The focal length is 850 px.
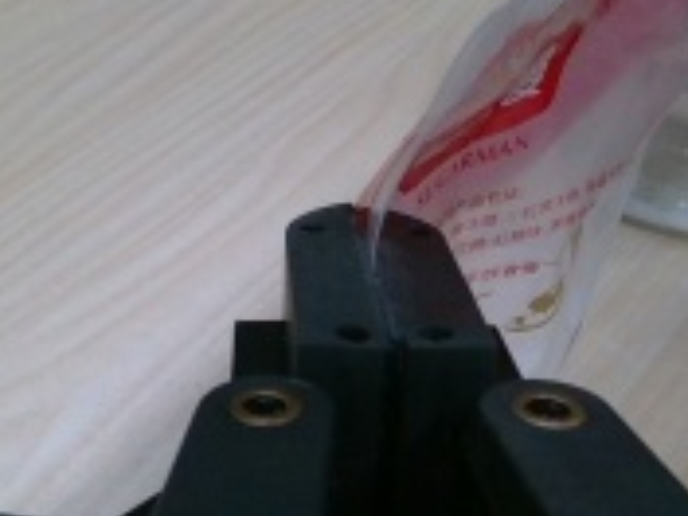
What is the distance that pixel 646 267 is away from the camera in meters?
0.330

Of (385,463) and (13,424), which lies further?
(13,424)

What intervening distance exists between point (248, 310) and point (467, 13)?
0.671 feet

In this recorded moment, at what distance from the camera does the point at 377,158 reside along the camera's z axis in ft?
1.148

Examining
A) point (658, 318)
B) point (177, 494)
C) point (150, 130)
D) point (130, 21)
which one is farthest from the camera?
point (130, 21)

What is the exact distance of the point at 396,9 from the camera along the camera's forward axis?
16.23 inches

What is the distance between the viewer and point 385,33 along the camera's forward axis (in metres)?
0.400

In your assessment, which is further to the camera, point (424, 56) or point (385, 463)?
point (424, 56)

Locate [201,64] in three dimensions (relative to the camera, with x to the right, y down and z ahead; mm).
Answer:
(-63, -85, 372)

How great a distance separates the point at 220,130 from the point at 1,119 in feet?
0.289

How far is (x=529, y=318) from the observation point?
154 millimetres

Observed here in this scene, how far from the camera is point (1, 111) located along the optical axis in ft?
1.116

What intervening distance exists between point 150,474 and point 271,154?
0.143 m

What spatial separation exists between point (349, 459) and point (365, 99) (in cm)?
30.1

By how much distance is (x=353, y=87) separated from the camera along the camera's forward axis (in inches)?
14.74

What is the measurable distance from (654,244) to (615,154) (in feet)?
0.716

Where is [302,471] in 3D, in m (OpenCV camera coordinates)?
(-0.003, 0.017, 0.066)

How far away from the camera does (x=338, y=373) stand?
0.272ft

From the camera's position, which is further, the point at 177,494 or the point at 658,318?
the point at 658,318

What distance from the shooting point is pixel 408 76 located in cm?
38.4

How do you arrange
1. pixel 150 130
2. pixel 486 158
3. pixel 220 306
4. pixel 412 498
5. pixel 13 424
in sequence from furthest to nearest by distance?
pixel 150 130 → pixel 220 306 → pixel 13 424 → pixel 486 158 → pixel 412 498

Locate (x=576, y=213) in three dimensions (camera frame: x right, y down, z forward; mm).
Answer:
(38, -7, 141)

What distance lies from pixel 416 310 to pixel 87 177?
0.260 m
